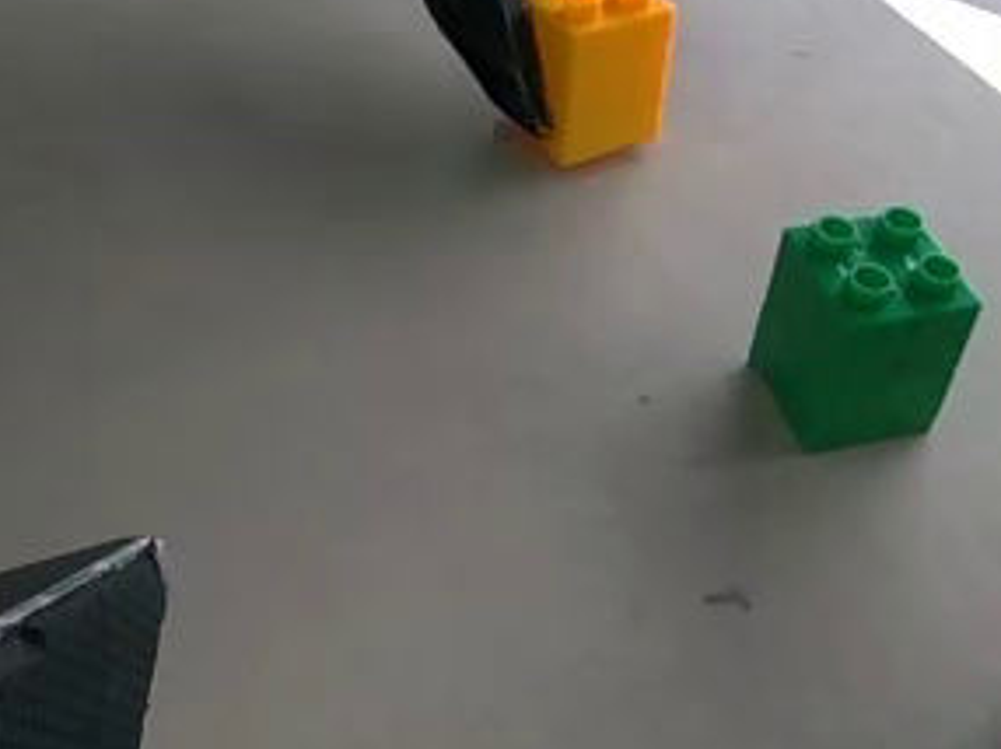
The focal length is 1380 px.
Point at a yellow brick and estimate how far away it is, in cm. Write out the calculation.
Location: (600, 19)
Opposite edges: (543, 61), (668, 49)
Apparent span = √((668 − 543)² + (61 − 49)²) = 126 px
Real span ≈ 3.2 cm
Depth = focal length × real span / apparent span = 1380 × 3.2 / 126 = 35.0 cm
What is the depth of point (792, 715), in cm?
25.0
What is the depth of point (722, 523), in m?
0.281
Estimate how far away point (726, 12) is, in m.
0.418
